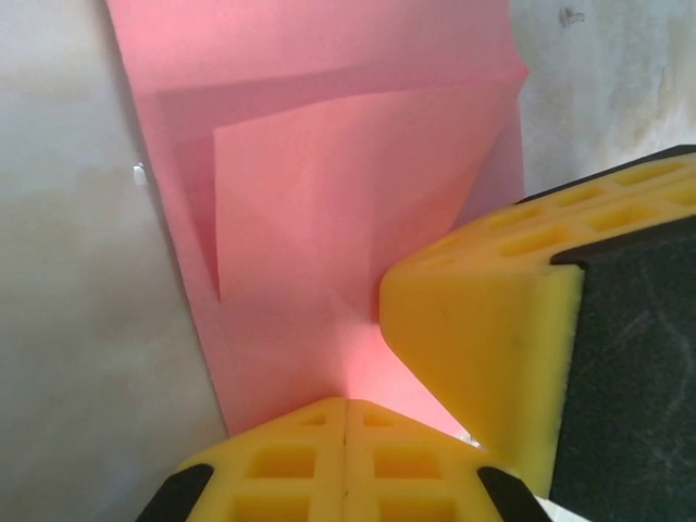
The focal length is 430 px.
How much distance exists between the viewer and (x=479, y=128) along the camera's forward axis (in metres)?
0.109

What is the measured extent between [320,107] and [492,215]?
0.052 m

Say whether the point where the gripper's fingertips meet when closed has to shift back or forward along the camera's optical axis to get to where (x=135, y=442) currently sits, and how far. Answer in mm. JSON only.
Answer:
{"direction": "back", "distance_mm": 23}

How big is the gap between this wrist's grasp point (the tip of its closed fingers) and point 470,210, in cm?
6.1

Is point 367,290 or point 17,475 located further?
point 367,290

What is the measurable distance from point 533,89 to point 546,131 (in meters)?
0.013

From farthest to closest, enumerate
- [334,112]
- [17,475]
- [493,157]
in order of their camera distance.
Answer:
[493,157], [334,112], [17,475]

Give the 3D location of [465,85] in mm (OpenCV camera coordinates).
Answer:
(31, -44, 105)

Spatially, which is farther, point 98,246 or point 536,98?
point 536,98

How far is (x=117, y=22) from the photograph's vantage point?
6.1 cm

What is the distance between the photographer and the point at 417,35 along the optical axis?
0.094 metres

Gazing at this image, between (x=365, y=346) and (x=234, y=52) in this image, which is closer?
(x=234, y=52)

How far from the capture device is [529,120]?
0.122 meters

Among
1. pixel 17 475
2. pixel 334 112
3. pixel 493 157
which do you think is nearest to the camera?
pixel 17 475

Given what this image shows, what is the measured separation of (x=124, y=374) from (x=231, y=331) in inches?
0.72

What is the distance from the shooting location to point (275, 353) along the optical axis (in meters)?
0.084

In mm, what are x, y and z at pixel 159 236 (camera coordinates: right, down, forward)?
(-29, -5, 69)

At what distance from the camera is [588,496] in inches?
2.24

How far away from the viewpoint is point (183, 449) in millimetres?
76

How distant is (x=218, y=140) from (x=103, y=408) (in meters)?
0.047

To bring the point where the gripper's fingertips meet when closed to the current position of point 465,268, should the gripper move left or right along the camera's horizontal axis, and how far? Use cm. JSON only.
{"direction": "right", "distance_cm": 2.0}

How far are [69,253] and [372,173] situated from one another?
58mm

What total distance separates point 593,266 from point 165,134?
0.210 feet

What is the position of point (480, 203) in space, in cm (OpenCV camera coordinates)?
(3.7, -1.6, 11.3)

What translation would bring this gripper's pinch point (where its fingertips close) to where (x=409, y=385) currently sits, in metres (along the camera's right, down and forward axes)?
(0.016, -0.004, 0.013)

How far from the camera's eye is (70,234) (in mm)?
62

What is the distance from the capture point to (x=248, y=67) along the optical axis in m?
0.073
